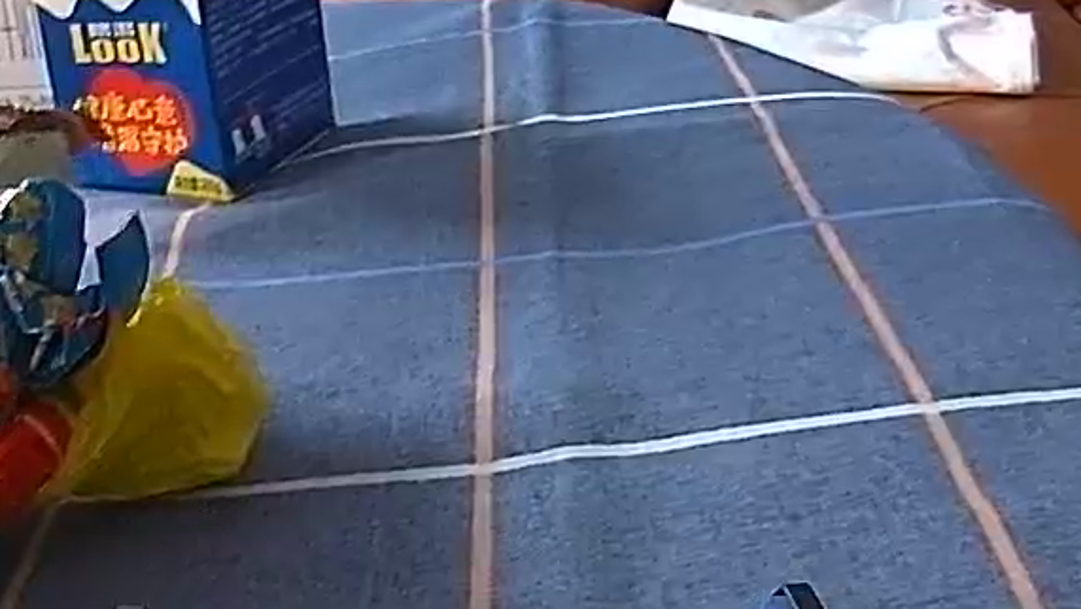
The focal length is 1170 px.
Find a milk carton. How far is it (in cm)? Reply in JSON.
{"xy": [178, 0], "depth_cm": 34.0}
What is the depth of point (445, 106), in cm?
41.0
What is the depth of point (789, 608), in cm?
10.6
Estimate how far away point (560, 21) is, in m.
0.47
